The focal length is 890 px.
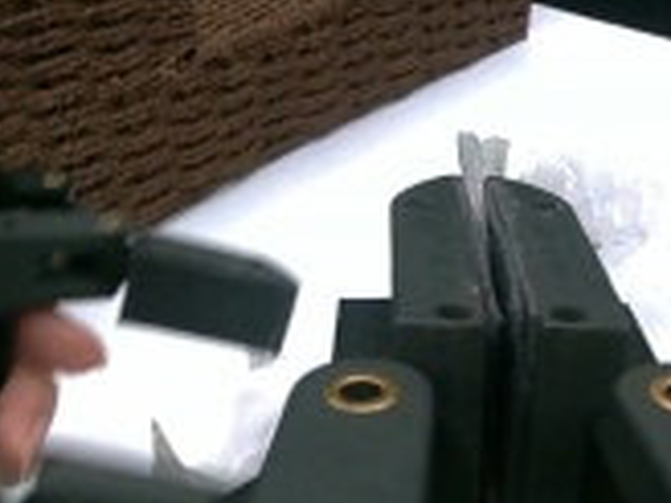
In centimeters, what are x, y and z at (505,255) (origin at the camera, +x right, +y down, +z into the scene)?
(1.8, 0.0, 9.3)

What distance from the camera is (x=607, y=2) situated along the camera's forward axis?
1.489 meters

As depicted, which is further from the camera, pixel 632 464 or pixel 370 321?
pixel 370 321

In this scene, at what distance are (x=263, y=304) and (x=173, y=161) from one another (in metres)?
0.165

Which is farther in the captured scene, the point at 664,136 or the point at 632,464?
the point at 664,136

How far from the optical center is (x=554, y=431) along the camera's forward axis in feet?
0.261

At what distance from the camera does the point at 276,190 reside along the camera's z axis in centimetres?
40.1

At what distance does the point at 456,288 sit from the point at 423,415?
0.061ft

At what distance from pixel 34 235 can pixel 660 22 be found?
1510 millimetres

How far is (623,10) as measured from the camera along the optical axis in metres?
1.498

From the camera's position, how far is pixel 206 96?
1.233ft

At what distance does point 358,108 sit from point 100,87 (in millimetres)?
141

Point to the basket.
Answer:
(206, 18)

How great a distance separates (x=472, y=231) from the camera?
0.326ft

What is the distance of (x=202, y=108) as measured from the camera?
37.8 centimetres

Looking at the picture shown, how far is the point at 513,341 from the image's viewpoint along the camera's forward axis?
8.4 centimetres

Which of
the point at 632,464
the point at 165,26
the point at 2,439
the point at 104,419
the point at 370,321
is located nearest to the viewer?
the point at 632,464

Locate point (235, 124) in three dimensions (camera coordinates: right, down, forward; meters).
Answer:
(-0.043, -0.056, 0.393)
